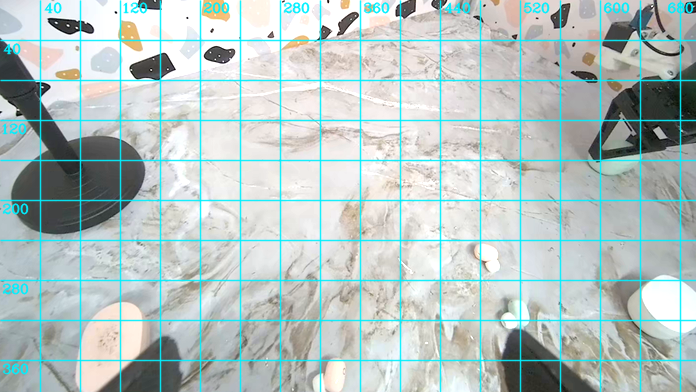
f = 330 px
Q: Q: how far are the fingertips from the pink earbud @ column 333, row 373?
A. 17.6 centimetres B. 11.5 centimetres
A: A
